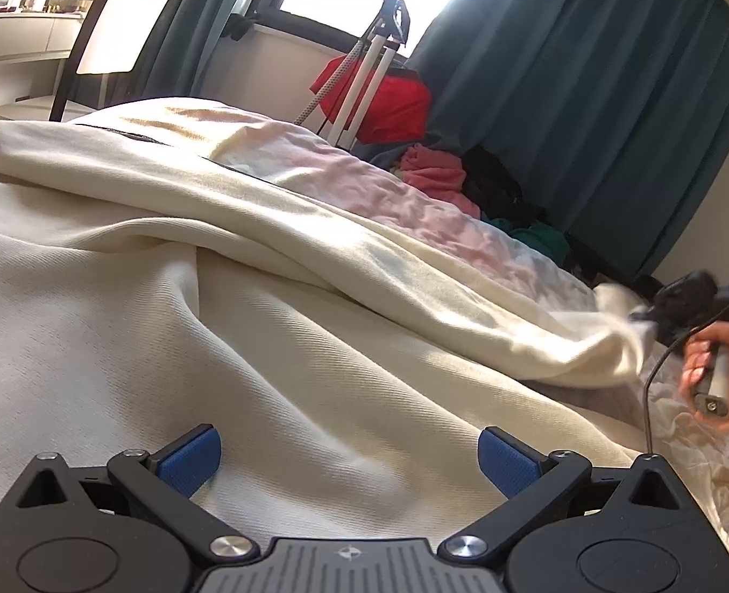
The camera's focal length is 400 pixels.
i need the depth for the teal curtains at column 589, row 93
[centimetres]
143.0
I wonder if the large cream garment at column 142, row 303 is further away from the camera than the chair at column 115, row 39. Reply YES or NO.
NO
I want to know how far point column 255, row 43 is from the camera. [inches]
56.1
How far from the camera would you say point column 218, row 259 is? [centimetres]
23.4
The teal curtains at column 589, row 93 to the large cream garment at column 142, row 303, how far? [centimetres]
191.8
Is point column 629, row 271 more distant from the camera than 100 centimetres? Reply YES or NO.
YES
